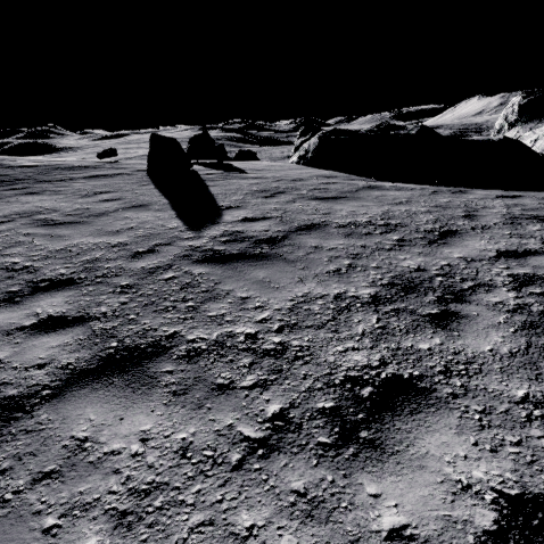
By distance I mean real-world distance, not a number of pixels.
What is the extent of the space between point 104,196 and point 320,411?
28.3 ft

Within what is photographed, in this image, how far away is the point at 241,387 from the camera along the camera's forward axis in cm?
276

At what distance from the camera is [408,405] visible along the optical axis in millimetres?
2609

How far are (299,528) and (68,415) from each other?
1751 mm

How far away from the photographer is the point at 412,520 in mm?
1870

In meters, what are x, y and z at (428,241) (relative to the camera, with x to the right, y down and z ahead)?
(2.32, -0.44, 5.71)

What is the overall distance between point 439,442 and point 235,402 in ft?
4.42

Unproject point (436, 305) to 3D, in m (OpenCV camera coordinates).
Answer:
(1.69, 0.36, 3.94)

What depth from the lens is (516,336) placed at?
3.41m

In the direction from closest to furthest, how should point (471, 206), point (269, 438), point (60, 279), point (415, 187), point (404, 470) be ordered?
point (404, 470) < point (269, 438) < point (60, 279) < point (471, 206) < point (415, 187)

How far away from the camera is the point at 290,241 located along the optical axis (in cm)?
580

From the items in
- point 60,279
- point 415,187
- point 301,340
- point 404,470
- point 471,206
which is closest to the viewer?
point 404,470

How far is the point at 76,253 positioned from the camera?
5.49 m

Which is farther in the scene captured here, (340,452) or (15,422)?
(15,422)

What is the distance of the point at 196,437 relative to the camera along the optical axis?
7.61 ft

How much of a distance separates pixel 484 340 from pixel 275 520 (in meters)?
2.46

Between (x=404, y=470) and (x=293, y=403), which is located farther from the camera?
(x=293, y=403)

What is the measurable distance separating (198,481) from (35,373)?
1.83 meters

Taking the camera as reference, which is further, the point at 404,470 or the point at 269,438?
the point at 269,438

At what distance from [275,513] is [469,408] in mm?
1546

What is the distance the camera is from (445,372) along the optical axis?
2.94 m

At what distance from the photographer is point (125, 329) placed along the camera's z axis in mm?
3532

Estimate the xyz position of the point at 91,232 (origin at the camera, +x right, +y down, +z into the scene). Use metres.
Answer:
(-3.31, -0.71, 6.43)
